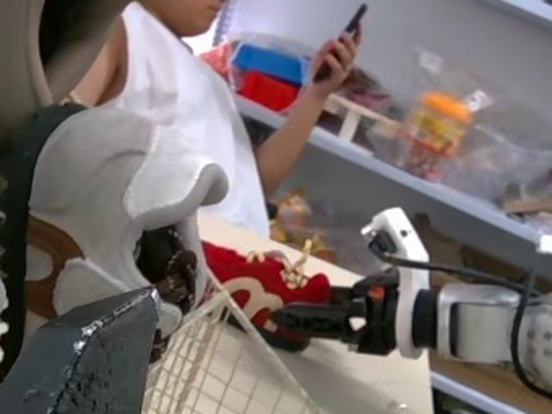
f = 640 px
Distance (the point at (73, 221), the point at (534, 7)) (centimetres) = 139.2
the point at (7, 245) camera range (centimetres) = 21.5
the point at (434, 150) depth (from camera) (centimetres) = 156.1
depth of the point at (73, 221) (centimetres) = 20.3
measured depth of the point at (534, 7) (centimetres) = 137.6
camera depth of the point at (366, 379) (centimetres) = 56.1
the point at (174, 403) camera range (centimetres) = 33.3
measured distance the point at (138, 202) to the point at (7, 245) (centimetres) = 5.1
